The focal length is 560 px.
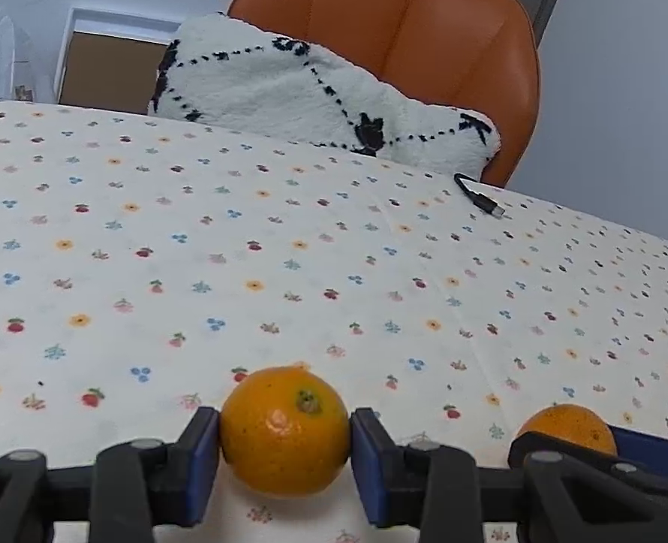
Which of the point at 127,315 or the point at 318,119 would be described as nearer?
the point at 127,315

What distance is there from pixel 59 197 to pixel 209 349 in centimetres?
12.5

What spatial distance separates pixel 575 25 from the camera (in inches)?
57.61

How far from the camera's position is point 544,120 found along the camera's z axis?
1.592 m

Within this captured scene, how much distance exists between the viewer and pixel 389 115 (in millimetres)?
758

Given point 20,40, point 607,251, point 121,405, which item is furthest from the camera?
point 20,40

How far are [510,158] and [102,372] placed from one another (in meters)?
0.707

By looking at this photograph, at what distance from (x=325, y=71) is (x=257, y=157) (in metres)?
0.412

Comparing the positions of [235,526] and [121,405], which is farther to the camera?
[121,405]

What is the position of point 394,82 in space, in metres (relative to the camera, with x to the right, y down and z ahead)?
(0.099, -0.299, 0.847)

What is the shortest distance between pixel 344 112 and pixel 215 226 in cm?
49.7

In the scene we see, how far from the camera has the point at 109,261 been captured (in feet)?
0.773

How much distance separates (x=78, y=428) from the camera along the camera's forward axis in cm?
16.5

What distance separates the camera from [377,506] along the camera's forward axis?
0.109 metres

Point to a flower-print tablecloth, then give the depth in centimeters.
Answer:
(70,238), 24.0 centimeters

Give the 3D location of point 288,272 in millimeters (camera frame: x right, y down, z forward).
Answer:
(-22, 0, 272)

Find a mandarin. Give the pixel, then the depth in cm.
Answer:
(284, 433), 13.7 cm

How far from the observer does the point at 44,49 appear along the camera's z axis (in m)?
1.356

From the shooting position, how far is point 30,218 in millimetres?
242
